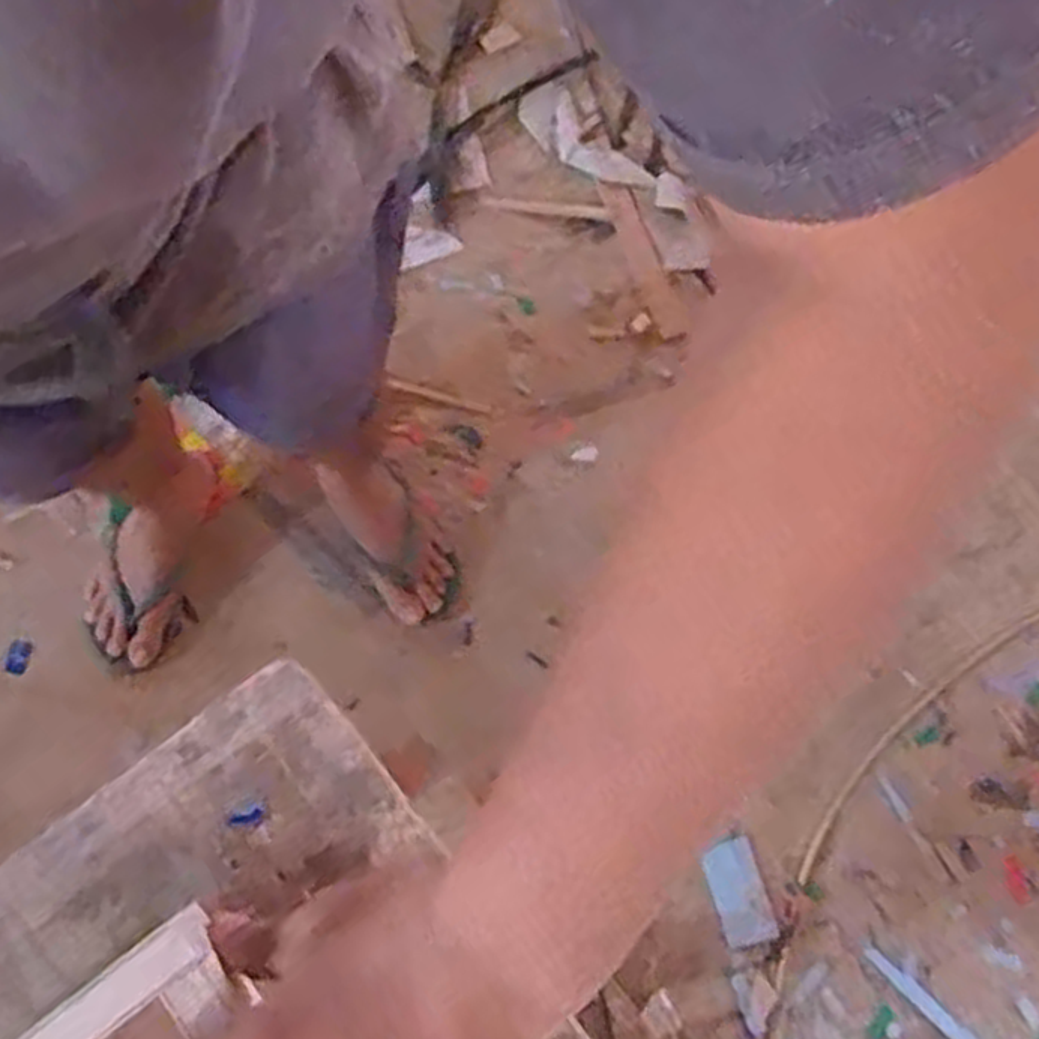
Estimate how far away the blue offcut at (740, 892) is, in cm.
126.3
